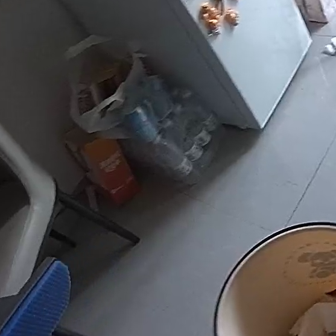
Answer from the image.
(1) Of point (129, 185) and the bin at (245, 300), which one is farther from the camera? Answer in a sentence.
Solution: Measured from the camera, the farther of the bin at (245, 300) and point (129, 185) is point (129, 185).
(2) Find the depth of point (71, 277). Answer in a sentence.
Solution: Point (71, 277) lies at roughly 126.9 centimetres from the camera.
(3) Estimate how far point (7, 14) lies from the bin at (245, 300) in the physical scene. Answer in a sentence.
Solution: The distance separating the bin at (245, 300) and point (7, 14) is roughly 111.0 centimetres.
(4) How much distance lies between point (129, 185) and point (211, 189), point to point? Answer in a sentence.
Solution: Measured point to point, point (129, 185) and point (211, 189) are 31.1 centimetres apart.
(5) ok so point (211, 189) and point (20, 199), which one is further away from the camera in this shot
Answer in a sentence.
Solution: Of point (211, 189) and point (20, 199), the one farther from the camera is point (211, 189).
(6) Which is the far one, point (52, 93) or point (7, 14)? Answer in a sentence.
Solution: Of the pair point (52, 93) and point (7, 14), the one farther out is point (52, 93).
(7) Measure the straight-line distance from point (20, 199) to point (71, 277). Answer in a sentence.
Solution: Taking depth into account, point (20, 199) and point (71, 277) are 49.6 centimetres apart.
